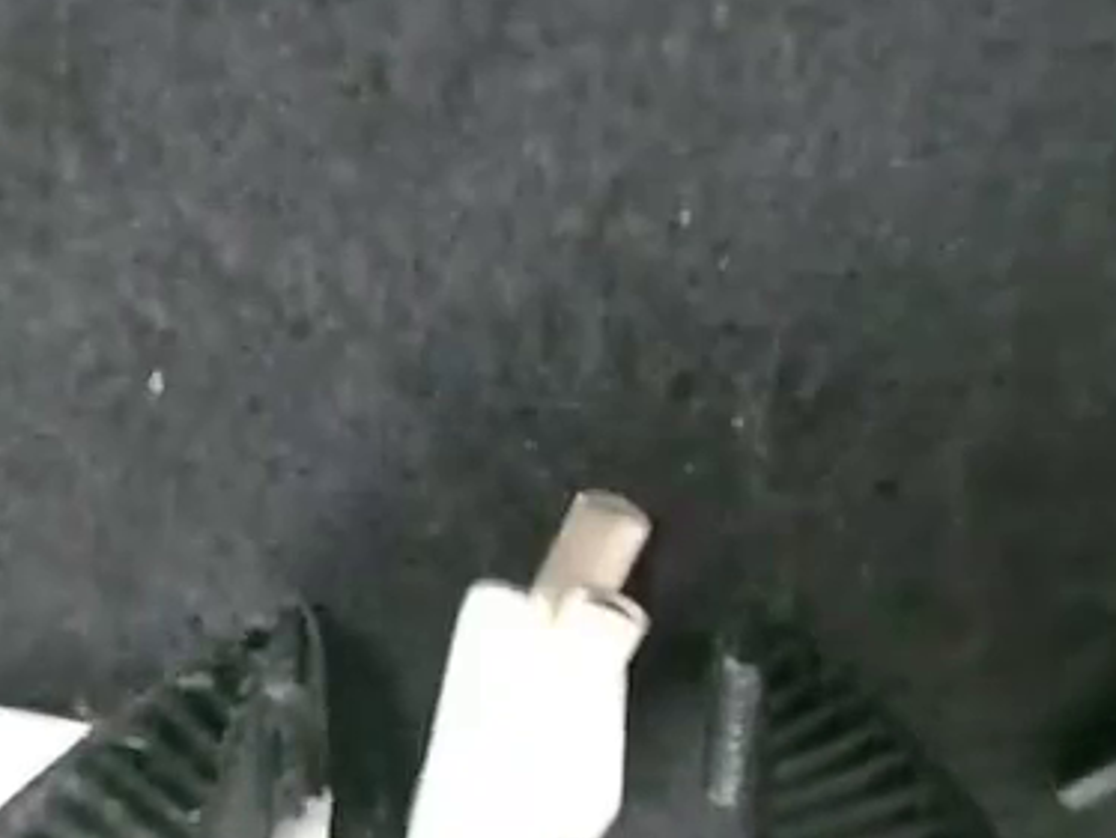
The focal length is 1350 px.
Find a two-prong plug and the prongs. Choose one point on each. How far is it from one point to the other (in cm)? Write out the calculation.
Two-prong plug: at (514, 776), depth ≈ 11.0 cm
Prongs: at (589, 553), depth ≈ 11.1 cm
Gap in the image plane ≈ 1.9 cm
Depth gap = 11.1 - 11.0 = 0.1 cm
Straight-line distance = √(gap in the image plane² + depth gap²) = √(1.9² + 0.1²) = 1.9 cm
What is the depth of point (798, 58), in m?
0.096
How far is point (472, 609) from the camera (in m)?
0.114
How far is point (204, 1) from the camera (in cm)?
9.6
